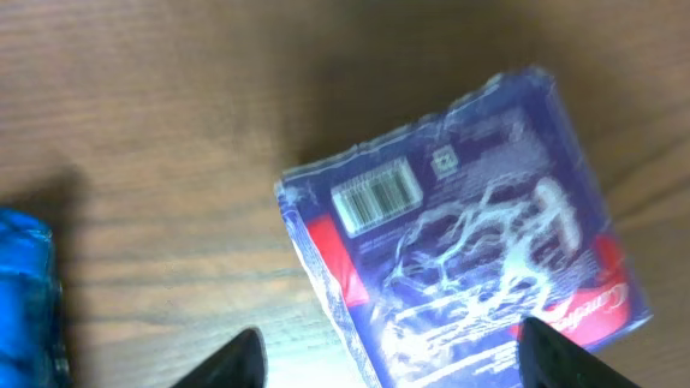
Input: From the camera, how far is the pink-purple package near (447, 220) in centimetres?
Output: 15.7cm
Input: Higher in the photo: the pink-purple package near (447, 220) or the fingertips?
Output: the pink-purple package near (447, 220)
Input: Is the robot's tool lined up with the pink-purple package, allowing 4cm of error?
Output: yes
